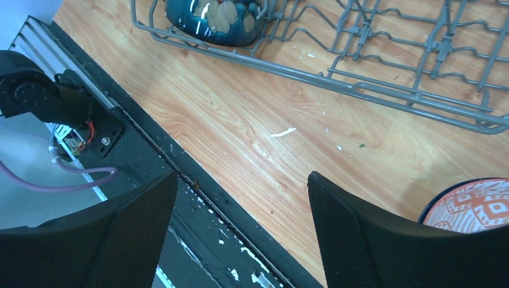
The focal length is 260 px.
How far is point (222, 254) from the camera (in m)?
0.343
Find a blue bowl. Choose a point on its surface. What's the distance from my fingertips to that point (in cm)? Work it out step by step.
Where the fingertips would meet: at (241, 176), depth ≈ 14.9 cm
Blue bowl: at (219, 21), depth ≈ 27.5 cm
Ahead = object depth - fingertip depth = 27.5 - 14.9 = 12.6 cm
Right of the fingertips ≈ -2.9 cm
Down from the fingertips ≈ -14.9 cm
Distance = √(ahead² + right² + down²) = √(12.6² + (-2.9)² + (-14.9)²) = 19.7 cm
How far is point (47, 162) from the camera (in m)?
0.486
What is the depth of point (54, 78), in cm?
51.3
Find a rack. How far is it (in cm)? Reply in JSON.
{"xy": [354, 38], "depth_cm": 31.8}
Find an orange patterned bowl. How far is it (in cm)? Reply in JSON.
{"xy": [467, 210], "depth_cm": 22.4}
